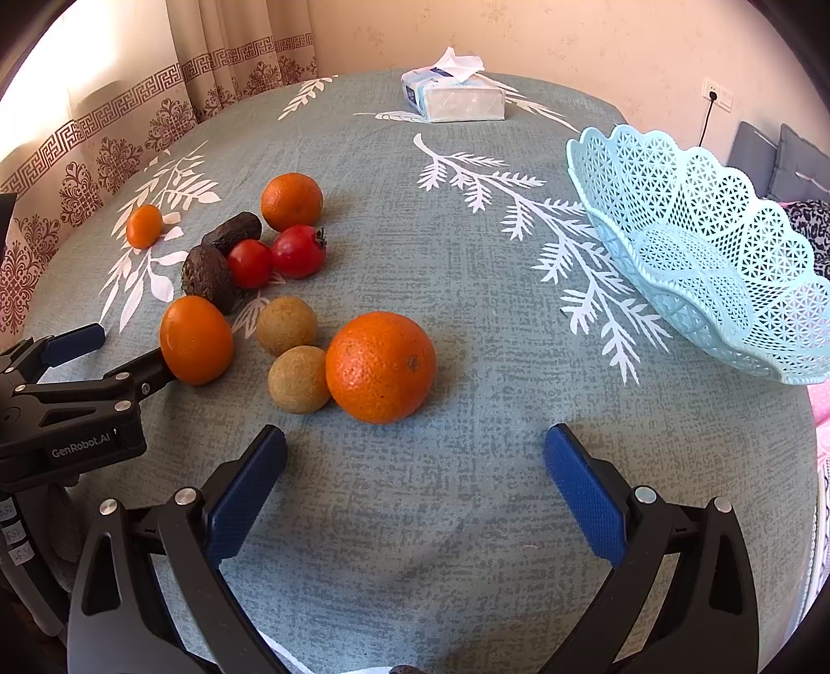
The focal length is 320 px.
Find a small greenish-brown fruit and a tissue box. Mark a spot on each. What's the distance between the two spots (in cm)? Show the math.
Small greenish-brown fruit: at (298, 389), depth ≈ 10.8 cm
Tissue box: at (436, 94), depth ≈ 25.5 cm
Offset across the image ≈ 27.7 cm
Depth offset = 25.5 - 10.8 = 14.7 cm
Straight-line distance = √(offset across the image² + depth offset²) = √(27.7² + 14.7²) = 31.4 cm
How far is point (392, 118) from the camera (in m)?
0.293
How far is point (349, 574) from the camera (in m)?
0.082
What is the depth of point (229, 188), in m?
0.241
